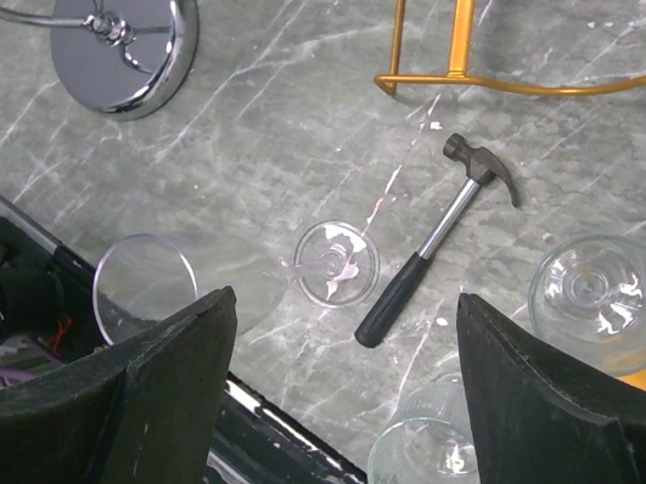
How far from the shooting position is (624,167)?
33.1 cm

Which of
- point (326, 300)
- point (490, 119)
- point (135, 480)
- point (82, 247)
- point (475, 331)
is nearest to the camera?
point (135, 480)

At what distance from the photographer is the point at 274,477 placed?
1.430 ft

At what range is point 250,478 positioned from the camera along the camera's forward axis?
44.4 cm

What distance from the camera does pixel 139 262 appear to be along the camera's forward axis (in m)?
0.22

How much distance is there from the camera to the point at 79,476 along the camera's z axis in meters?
0.07

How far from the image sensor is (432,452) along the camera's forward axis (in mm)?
374

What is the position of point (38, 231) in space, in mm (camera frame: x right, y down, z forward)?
(-273, -10, 528)

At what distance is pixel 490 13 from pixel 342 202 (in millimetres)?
173

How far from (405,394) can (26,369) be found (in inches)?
14.85

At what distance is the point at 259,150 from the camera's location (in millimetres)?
434

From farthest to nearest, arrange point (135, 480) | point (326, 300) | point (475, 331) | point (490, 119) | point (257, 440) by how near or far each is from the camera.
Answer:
point (257, 440) > point (326, 300) > point (490, 119) > point (475, 331) > point (135, 480)

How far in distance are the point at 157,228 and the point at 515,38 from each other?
0.33 meters

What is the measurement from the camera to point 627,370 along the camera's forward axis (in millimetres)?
326

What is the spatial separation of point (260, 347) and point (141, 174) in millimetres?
188

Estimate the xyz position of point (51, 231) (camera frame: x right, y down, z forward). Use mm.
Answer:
(-258, -10, 524)

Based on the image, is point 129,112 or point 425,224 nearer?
point 425,224

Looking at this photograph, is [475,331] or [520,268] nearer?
[475,331]

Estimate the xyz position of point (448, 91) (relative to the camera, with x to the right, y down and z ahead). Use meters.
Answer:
(0.091, -0.109, 0.374)

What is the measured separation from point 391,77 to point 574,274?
0.18 meters

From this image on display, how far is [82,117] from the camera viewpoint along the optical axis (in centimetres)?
50.5

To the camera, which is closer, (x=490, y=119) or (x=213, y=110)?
(x=490, y=119)

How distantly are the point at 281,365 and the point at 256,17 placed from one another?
28.4cm
